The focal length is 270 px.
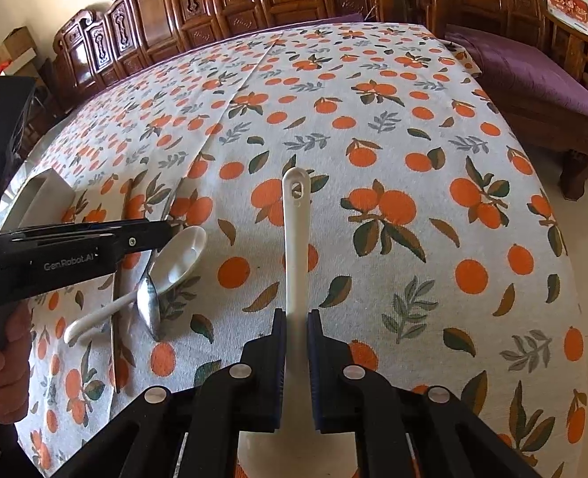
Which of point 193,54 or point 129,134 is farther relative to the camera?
point 193,54

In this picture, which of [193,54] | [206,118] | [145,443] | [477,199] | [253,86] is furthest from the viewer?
[193,54]

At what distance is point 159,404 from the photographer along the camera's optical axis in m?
0.06

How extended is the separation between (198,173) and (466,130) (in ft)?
0.79

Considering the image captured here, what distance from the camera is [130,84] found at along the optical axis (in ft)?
1.82

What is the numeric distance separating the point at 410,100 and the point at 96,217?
34.7cm

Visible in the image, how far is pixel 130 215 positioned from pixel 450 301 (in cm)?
26.0

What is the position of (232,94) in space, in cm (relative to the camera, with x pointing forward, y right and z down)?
(30.9, -7.8, -18.4)

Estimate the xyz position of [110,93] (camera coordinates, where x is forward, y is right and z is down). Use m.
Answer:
(0.584, -0.533, -0.432)

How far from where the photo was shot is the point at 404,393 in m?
0.07

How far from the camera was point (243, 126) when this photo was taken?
25.5 cm

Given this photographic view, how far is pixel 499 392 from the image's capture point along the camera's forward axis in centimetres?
9.3

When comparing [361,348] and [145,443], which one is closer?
[145,443]

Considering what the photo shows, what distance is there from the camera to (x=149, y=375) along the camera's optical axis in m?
0.14

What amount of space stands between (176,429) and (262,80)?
0.37 metres

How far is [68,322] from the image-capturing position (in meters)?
0.17

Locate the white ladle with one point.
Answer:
(297, 226)

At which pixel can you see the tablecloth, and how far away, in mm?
(387, 129), 210 mm

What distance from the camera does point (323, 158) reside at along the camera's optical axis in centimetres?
20.3
